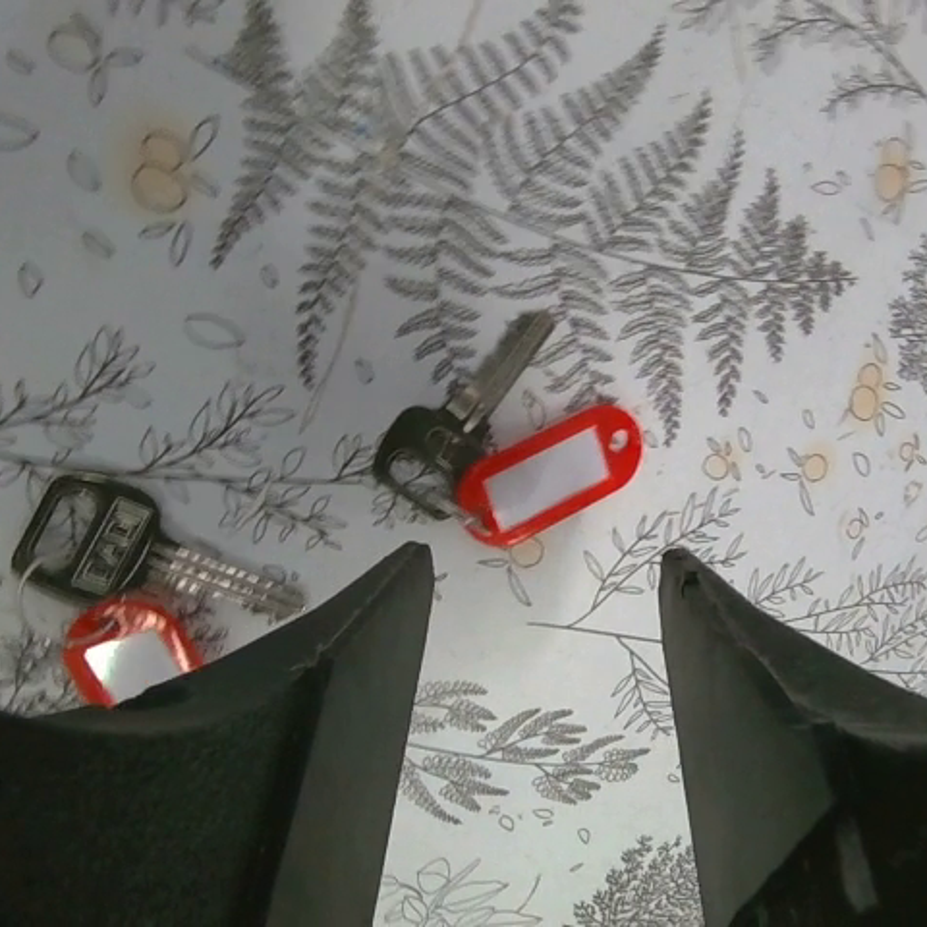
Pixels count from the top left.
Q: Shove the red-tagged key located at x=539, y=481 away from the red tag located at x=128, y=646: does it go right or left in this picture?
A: Right.
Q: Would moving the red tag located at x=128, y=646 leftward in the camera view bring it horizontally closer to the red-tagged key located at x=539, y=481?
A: No.
